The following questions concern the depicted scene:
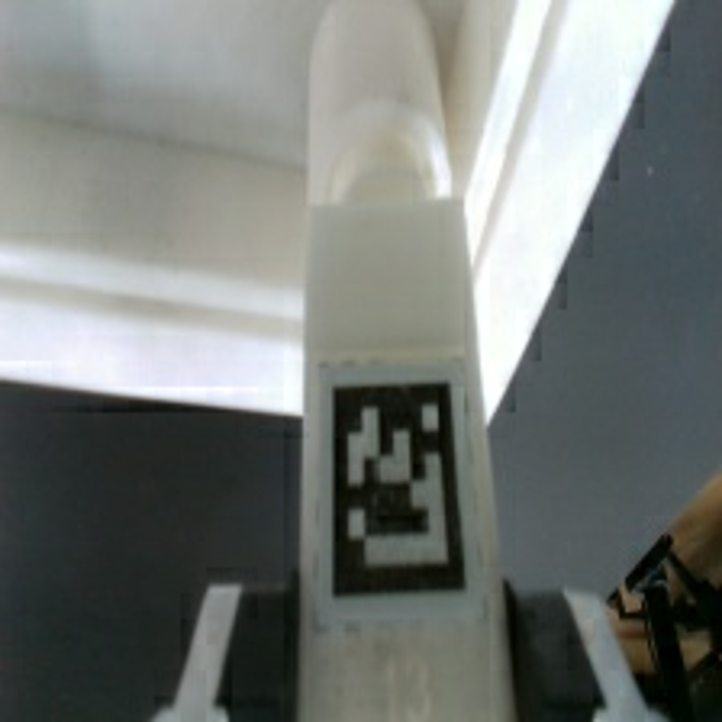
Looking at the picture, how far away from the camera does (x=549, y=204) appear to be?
0.399 ft

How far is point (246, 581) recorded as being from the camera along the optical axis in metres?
0.28

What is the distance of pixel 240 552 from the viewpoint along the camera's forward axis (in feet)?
0.86

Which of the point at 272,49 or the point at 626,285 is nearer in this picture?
the point at 272,49

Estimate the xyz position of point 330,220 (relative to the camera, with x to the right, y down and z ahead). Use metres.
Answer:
(-0.006, -0.013, 0.085)

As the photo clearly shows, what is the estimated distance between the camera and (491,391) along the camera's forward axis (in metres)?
0.16

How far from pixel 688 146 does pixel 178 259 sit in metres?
0.15

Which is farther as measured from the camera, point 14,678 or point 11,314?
point 14,678

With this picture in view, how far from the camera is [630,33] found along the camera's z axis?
102 millimetres

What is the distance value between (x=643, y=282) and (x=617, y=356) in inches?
0.96

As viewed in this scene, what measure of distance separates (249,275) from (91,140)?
4.8cm

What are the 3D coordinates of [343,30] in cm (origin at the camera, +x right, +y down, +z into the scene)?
(-0.5, -4.3, 12.1)

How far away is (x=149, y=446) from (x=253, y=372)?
8.9 centimetres

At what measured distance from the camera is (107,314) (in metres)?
0.13

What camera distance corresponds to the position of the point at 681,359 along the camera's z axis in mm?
206

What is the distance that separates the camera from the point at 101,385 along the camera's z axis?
14.3 centimetres

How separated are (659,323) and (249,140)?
15.5 cm

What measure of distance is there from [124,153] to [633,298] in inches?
6.73

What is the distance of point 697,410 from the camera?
0.22 meters

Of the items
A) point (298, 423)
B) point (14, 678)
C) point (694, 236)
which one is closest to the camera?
point (694, 236)

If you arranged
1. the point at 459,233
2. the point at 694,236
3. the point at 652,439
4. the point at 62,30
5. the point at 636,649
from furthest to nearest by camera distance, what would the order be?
1. the point at 636,649
2. the point at 652,439
3. the point at 694,236
4. the point at 62,30
5. the point at 459,233

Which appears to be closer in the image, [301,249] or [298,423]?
[301,249]

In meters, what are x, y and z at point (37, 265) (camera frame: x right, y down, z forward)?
(-0.081, -0.012, 0.125)
